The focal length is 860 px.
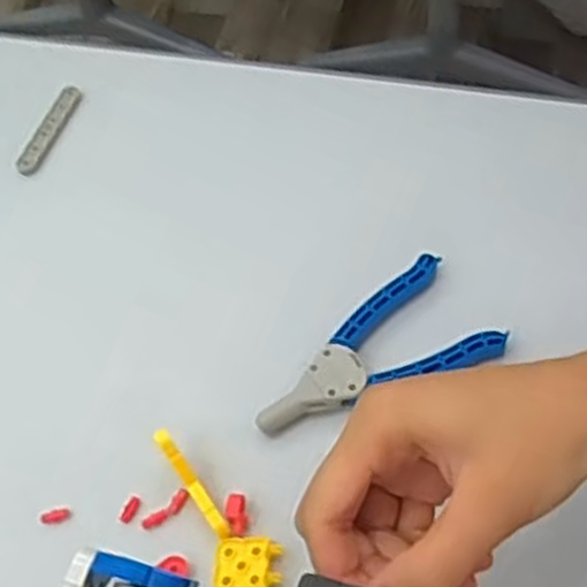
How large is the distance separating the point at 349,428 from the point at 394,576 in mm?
51

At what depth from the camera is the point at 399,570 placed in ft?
0.91

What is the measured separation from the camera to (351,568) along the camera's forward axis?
298mm

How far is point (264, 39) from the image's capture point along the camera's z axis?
5.196 feet

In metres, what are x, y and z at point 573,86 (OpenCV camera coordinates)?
(0.428, -0.314, 1.263)

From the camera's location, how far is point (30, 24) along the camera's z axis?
1393 millimetres

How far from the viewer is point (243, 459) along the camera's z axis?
431 millimetres

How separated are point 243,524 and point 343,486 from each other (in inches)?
5.03

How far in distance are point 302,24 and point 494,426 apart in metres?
1.45

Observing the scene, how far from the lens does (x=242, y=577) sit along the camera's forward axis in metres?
0.40

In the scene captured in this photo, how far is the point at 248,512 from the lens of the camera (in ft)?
1.37

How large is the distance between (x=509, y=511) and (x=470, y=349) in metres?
0.17

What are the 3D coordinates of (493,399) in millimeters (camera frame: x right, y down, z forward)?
(69, 36, 289)

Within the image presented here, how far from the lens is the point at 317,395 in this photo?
0.43 meters

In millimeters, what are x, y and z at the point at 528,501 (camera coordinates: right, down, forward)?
(77, 68, 278)

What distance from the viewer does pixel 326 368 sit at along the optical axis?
44.0 cm
